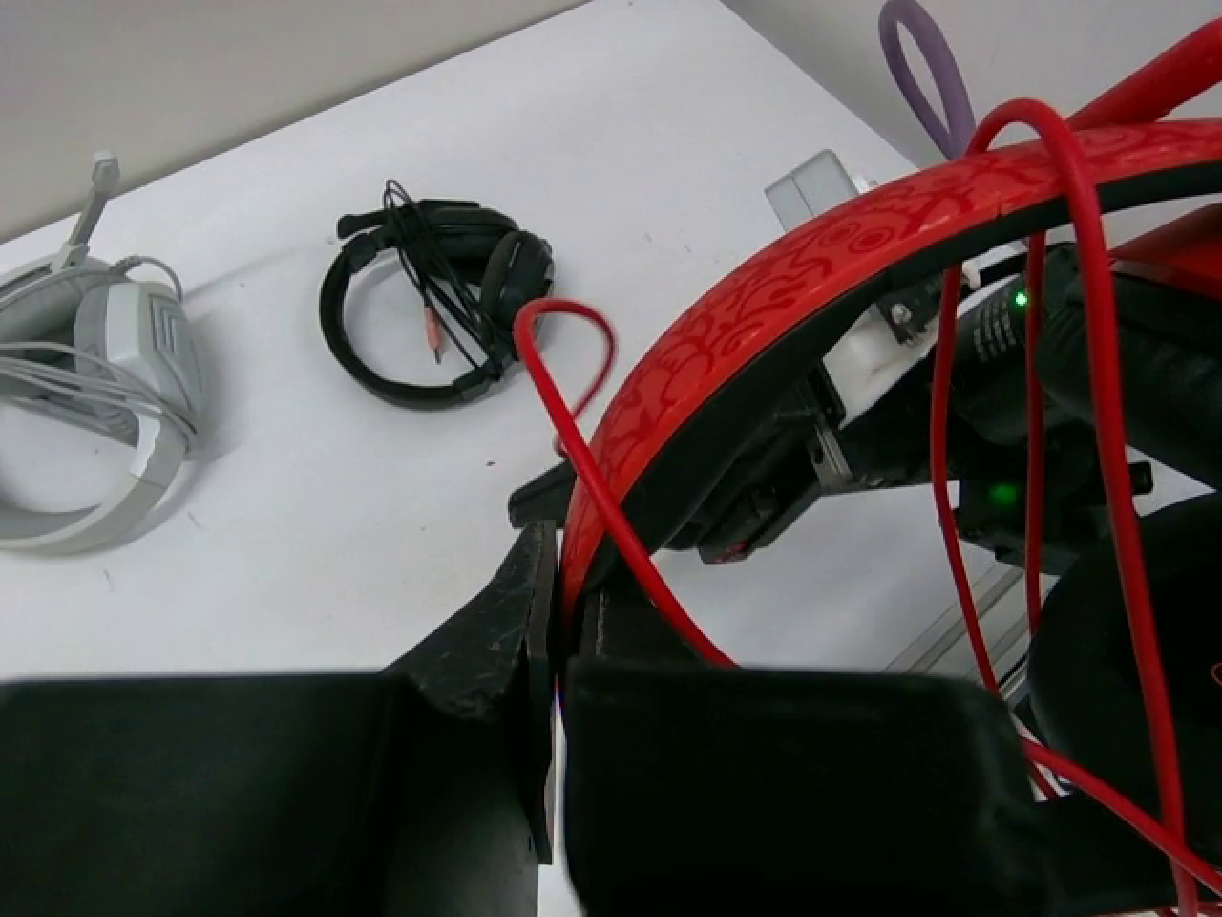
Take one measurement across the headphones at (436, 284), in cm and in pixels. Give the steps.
True size ≈ 16.9 cm
Endpoints: (405, 405), (458, 200)
Size in pixels = √((458 - 405)² + (405 - 200)²) = 212 px
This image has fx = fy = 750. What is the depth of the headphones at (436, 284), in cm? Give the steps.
Distance = focal length · true size / size in pixels = 750 · 16.9 / 212 = 59.8 cm
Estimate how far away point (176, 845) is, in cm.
3.0
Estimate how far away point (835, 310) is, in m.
0.100
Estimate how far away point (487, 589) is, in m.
0.109
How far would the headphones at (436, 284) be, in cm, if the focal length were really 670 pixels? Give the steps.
Distance = focal length · true size / size in pixels = 670 · 16.9 / 212 = 53.4 cm
